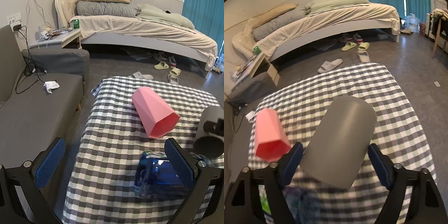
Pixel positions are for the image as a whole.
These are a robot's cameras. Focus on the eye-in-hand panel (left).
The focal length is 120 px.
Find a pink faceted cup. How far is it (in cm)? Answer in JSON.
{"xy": [153, 114], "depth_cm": 18.8}
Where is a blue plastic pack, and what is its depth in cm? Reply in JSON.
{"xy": [158, 175], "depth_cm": 11.1}
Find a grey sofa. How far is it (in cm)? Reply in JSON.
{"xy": [12, 107], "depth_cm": 50.0}
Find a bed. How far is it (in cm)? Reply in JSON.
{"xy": [139, 27], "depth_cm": 115.0}
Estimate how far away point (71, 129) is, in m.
0.77
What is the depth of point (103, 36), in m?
1.24
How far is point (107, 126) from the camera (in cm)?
23.1
